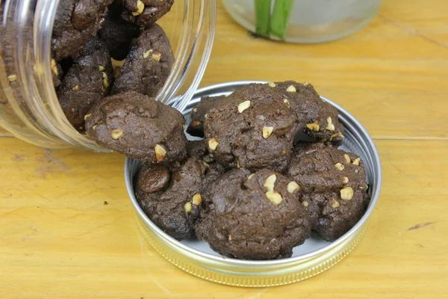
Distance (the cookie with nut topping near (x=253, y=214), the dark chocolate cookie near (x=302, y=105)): 2 inches
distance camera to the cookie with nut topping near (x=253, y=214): 12 inches
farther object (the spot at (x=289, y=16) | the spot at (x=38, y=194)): the spot at (x=289, y=16)
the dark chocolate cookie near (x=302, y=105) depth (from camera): 13 inches
